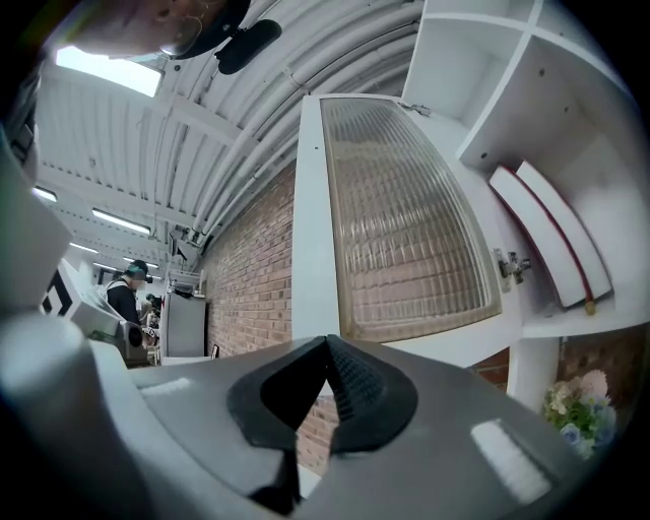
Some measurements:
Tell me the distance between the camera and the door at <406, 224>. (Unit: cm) 16.2cm
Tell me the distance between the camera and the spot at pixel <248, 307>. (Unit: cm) 106.5cm
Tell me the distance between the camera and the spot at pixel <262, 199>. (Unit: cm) 136.3cm
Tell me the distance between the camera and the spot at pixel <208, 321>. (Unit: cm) 174.8cm
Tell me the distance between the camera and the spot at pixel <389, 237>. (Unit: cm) 15.9cm
